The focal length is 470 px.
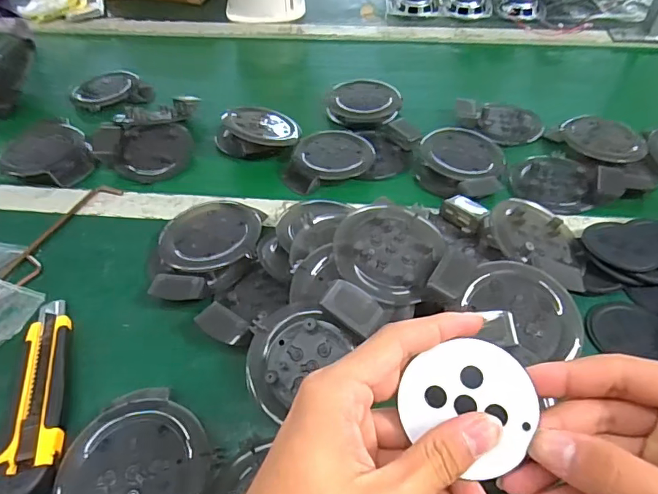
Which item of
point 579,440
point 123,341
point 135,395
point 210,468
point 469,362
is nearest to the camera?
point 579,440

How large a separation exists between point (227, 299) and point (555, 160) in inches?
15.08

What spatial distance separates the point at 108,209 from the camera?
1.564 feet

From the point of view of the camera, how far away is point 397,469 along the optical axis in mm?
197

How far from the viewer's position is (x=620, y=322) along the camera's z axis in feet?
1.226

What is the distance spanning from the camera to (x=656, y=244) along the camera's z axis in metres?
0.402

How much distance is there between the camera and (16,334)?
35.4 cm

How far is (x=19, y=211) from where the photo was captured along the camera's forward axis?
18.80 inches

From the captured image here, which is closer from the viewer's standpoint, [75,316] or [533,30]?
[75,316]

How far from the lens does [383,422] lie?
0.766ft

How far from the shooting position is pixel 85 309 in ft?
1.283

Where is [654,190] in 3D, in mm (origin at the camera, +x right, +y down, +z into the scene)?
(343, -59, 498)

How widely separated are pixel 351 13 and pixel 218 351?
69.0cm

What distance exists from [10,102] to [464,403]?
0.669 meters

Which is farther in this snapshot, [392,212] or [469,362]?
[392,212]

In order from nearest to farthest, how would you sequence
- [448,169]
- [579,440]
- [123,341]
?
[579,440] < [123,341] < [448,169]

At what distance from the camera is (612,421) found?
0.710ft

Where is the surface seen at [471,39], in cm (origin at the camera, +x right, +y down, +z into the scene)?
(22.3, -32.5, 73.9)

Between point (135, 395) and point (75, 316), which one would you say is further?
point (75, 316)

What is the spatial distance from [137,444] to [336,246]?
18.8cm

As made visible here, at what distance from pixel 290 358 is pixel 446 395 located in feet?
0.438

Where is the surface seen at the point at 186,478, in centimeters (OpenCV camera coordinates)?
(-8.6, 14.1, 28.7)

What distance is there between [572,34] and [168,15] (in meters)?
0.705
